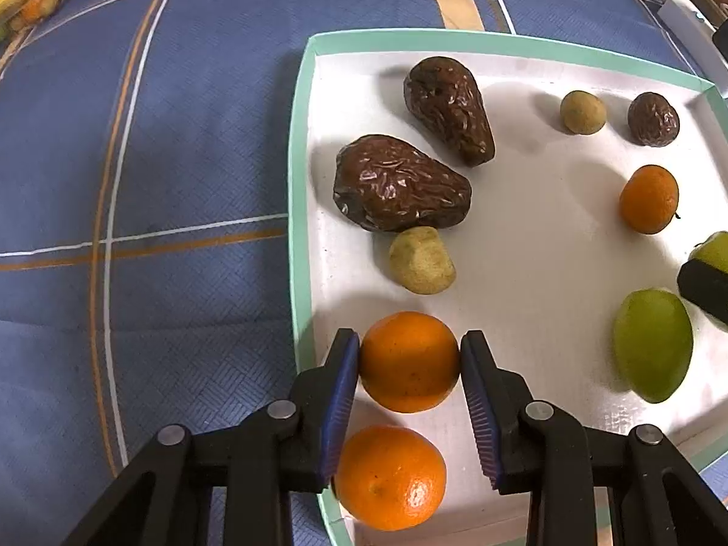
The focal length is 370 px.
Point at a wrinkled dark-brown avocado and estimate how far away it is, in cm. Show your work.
Position in the image: (401, 184)
Opposite edges: (334, 179), (471, 191)
Apparent size = √((471 − 334)² + (191 − 179)²) = 138 px
True size ≈ 5.4 cm
Depth = focal length × true size ÷ apparent size = 370 × 5.4 ÷ 138 = 14.5 cm
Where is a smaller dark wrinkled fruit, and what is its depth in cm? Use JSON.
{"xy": [653, 118], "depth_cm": 16.8}
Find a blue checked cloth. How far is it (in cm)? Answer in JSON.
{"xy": [156, 117], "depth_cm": 16.1}
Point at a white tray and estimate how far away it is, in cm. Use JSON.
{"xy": [539, 44], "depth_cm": 17.2}
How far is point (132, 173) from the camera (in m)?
0.151
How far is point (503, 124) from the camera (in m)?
0.180
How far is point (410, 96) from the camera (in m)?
0.159
